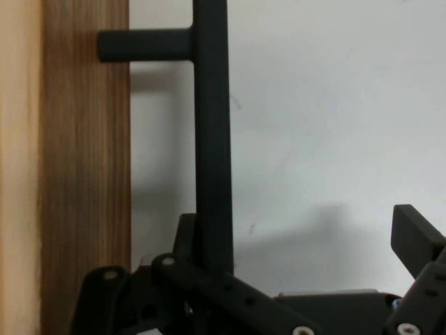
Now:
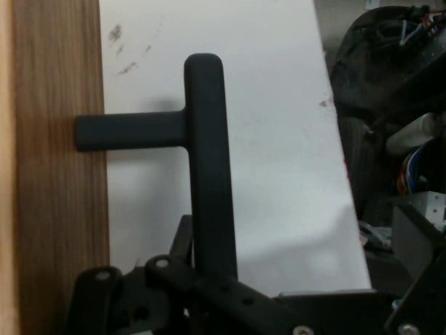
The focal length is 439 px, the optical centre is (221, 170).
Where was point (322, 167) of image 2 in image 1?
out of view
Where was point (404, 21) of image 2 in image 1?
out of view
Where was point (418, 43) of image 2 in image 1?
out of view
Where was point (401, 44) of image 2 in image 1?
out of view
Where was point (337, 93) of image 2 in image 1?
out of view
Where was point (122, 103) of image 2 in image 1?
[409, 33]
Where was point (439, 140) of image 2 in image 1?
out of view
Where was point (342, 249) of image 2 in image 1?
out of view
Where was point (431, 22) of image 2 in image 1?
out of view
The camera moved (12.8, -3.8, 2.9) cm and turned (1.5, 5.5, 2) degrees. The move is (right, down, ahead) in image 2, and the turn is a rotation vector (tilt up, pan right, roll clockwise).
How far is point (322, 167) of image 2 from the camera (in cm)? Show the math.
In image 1: out of view, so can't triangulate
Depth: about 22.8 cm
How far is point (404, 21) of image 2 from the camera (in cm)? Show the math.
In image 1: out of view, so can't triangulate
Depth: about 62.3 cm
